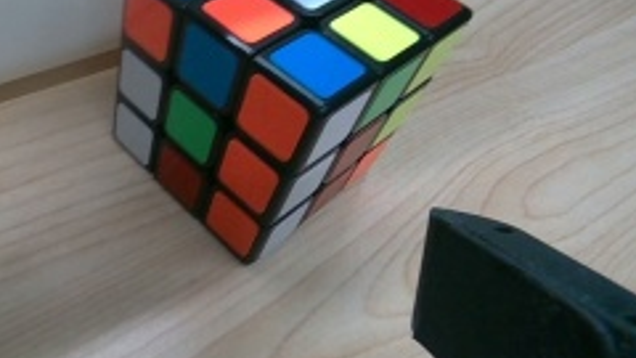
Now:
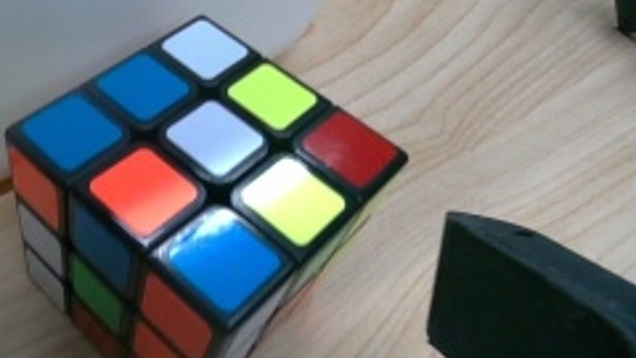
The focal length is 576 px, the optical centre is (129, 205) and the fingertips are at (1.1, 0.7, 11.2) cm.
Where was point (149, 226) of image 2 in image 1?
[254, 38]
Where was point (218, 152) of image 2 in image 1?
out of view
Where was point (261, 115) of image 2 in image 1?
out of view
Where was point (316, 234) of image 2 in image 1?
[394, 55]
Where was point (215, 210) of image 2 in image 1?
[307, 33]
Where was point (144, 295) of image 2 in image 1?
[243, 102]
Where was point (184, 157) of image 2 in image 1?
out of view
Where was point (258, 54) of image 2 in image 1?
out of view
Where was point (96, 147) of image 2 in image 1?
out of view
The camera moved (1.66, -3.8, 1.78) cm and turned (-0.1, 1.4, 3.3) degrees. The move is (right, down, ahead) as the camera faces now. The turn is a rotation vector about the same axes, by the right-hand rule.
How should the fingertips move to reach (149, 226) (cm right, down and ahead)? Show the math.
Same point in image 1: (254, 38)
Lens distortion: small
With the camera's turn undone = (254, 38) rotated by (0.1, -1.4, -3.3) degrees = (230, 31)
Parallax in y = 31 − 226 = -195 px
Pixels from centre = 31 − 205 = -174 px
Depth = (focal length × move down − pixels from centre × move ahead) / parallax = (576 × (-3.8) − (-174) × 1.78) / (-195) = (-2188.8 − (-309.72)) / (-195) = -1879.08 / (-195) = 9.6 cm
Right of the camera = (x − centre x) × depth / focal length = (149 − 129) × 9.6 / 576 = 0.3 cm
Down from the camera = (y − centre y) × depth / focal length = (226 − 205) × 9.6 / 576 = 0.3 cm
From the fingertips = (right, down, depth) − fingertips = (0.3, 0.3, 9.6) − (1.1, 0.7, 11.2) = (-0.8, -0.4, -1.6) cm
Between the fingers? yes
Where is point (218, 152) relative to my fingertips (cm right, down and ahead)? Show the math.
Same point in image 1: out of view, so can't triangulate
Estimated depth ≈ 10.6 cm
Right of the camera = (x − centre x) × depth / focal length = (218 − 129) × 10.6 / 576 = 1.6 cm
Down from the camera = (y − centre y) × depth / focal length = (152 − 205) × 10.6 / 576 = -1.0 cm
From the fingertips = (right, down, depth) − fingertips = (1.6, -1.0, 10.6) − (1.1, 0.7, 11.2) = (0.5, -1.7, -0.6) cm
Between the fingers? maybe
